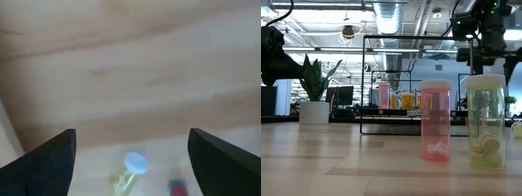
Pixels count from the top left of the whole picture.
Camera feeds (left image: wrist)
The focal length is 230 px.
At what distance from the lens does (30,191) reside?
5.8 centimetres

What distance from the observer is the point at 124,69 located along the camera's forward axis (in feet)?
0.738

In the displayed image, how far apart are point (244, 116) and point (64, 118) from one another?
0.649 ft

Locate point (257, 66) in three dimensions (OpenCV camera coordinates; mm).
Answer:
(125, -32, 235)

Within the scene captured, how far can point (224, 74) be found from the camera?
9.16 inches

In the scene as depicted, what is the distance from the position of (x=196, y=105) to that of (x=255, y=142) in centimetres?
8.9

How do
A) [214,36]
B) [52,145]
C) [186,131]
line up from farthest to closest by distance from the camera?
[186,131], [214,36], [52,145]

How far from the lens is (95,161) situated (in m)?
0.270

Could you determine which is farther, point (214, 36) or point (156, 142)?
point (156, 142)

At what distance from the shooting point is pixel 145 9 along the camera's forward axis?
203mm

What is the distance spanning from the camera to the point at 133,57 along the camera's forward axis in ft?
0.726

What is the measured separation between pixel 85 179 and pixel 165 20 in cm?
20.8

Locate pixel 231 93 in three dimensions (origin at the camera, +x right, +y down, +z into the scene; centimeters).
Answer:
(10.6, -0.5, 24.6)

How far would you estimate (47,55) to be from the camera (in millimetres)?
217

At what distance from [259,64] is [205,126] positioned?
0.083 meters

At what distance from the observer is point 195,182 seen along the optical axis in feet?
0.935

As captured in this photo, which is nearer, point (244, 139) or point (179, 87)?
point (179, 87)
